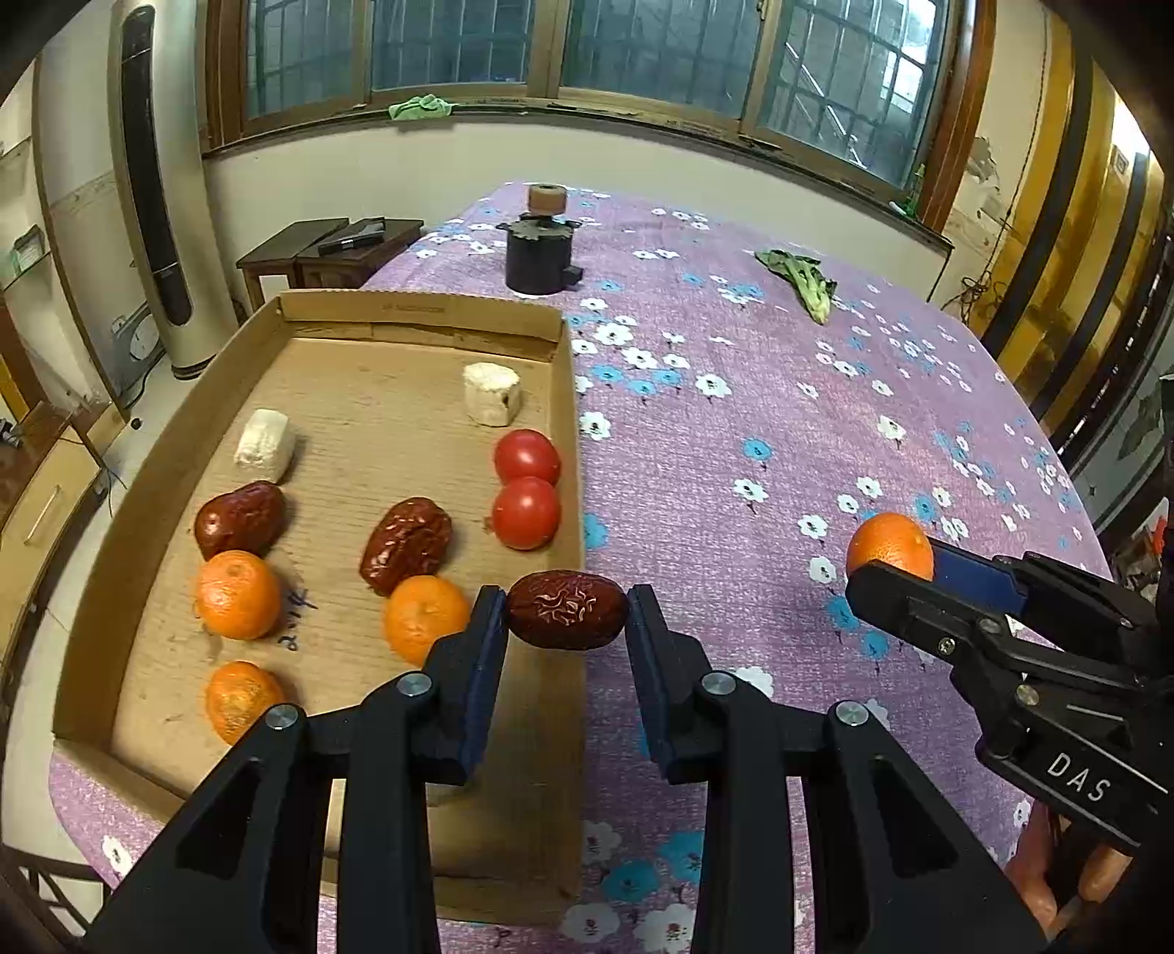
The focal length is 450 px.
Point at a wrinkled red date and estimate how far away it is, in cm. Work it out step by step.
Pixel: (556, 607)
Edge pixels: (564, 649), (569, 571)
Size in the image = √((569 - 564)² + (649 - 571)²) = 78 px
Physical size ≈ 2.0 cm
Depth = focal length · physical size / size in the image = 450 · 2.0 / 78 = 11.5 cm
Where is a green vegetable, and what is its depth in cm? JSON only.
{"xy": [800, 269], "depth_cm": 47.3}
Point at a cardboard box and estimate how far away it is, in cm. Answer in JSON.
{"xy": [365, 369], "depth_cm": 25.9}
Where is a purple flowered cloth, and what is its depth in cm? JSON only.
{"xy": [743, 432], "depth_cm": 27.3}
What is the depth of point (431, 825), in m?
0.119
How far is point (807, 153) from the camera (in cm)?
96.8
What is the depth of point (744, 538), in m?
0.220
